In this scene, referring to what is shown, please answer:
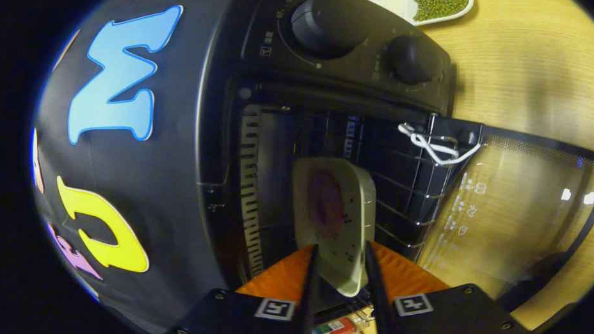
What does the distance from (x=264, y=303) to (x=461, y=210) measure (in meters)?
0.17

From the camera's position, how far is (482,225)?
10.9 cm

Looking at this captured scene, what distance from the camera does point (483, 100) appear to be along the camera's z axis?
10.6 centimetres

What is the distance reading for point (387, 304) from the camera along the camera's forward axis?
0.200ft

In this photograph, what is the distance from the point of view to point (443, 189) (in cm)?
10.3

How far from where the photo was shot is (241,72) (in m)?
0.07

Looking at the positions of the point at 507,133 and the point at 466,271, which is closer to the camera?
the point at 507,133

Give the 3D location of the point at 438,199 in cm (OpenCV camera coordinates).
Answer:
(8.9, 2.5, 10.6)

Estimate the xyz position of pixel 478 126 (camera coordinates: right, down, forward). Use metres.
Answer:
(0.114, -0.029, 0.089)

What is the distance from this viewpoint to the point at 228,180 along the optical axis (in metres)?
0.09

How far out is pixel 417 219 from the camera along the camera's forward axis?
0.392ft

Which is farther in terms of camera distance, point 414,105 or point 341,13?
point 414,105

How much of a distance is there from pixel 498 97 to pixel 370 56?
0.12 meters

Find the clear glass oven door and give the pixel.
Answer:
[520, 207]

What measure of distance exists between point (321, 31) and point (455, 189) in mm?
169

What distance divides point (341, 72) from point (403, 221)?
0.400ft

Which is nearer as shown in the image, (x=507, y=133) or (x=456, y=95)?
(x=507, y=133)

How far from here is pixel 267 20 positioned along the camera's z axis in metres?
0.07
